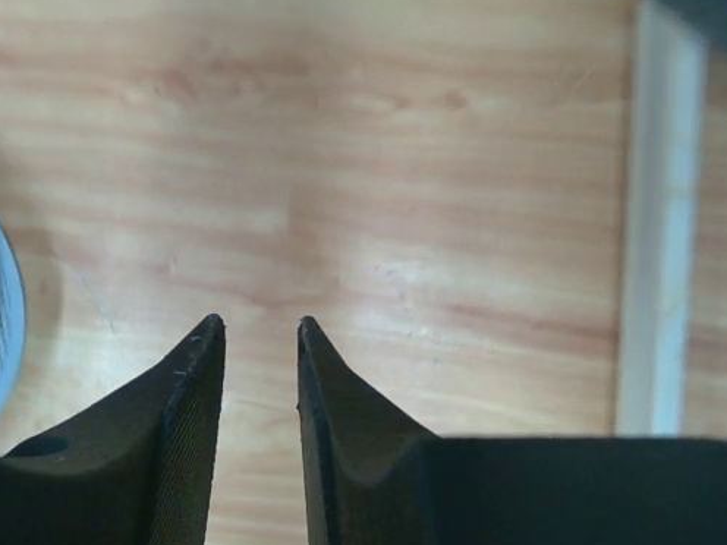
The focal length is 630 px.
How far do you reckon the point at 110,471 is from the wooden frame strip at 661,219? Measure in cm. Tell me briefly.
About 30.0cm, straight-line.

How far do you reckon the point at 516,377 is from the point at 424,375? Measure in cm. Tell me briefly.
About 4.9cm, straight-line.

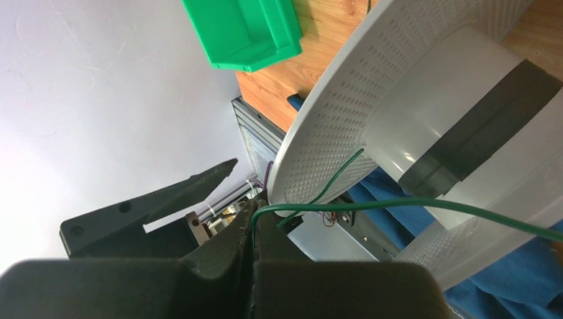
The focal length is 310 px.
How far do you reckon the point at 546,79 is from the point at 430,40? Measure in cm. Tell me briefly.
About 4.9cm, straight-line.

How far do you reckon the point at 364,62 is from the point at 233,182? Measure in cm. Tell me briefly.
About 84.5cm, straight-line.

